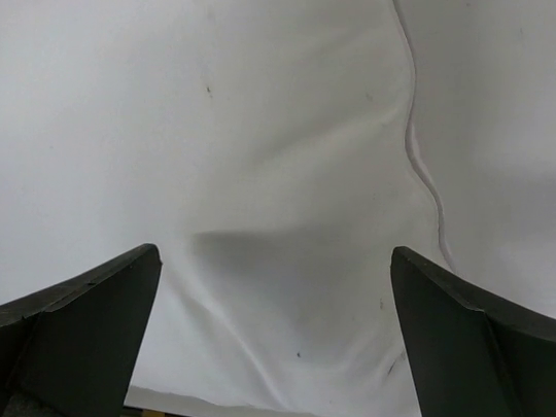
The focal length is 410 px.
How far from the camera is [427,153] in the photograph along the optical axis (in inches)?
10.59

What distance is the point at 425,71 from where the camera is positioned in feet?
0.862

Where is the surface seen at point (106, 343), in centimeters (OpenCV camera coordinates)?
(-4.6, 3.6, 11.0)

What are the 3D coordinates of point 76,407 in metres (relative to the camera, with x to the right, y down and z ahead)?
(-0.047, 0.047, 0.096)

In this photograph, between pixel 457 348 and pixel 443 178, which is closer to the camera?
pixel 457 348

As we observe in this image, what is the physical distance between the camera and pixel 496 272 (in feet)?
0.847

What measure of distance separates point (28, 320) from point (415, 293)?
9.9cm

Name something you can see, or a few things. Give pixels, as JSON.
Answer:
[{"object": "pillow", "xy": [261, 113]}]

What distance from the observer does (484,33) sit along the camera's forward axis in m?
0.244

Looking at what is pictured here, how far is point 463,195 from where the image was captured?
0.859 feet

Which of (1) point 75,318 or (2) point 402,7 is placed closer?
(1) point 75,318

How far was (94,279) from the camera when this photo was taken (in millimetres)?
108

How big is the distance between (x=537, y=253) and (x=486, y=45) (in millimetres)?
134

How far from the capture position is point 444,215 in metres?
0.270

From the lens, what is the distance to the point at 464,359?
0.087m
